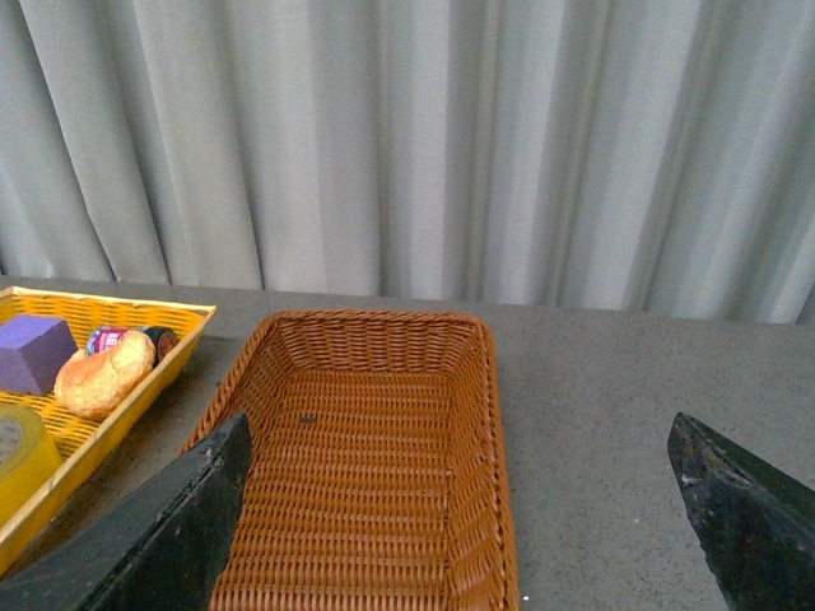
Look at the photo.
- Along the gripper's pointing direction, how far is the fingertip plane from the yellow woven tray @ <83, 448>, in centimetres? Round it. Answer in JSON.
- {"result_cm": 21}
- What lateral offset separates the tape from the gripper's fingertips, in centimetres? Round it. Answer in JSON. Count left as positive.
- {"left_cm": 29}
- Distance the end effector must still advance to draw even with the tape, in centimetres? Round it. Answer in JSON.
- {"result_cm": 20}
